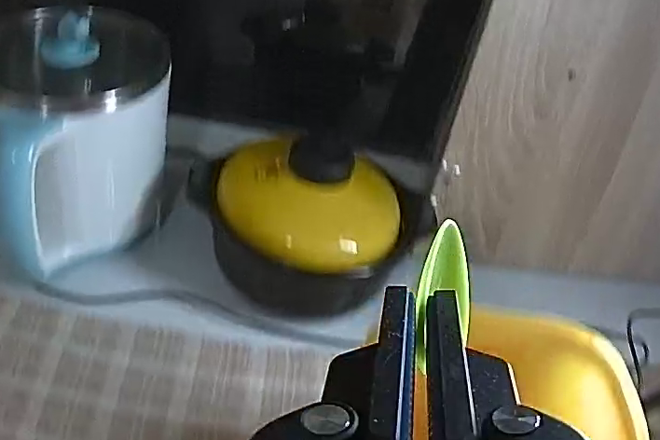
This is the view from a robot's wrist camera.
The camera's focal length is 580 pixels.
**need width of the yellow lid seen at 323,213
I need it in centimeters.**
approximately 9.5 centimeters

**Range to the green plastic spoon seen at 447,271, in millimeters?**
approximately 137 millimeters

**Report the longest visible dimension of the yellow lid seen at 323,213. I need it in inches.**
approximately 5.6 inches

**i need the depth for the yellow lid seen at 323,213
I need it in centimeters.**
approximately 39.9 centimeters

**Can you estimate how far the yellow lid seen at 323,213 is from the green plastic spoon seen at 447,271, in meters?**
approximately 0.273 meters

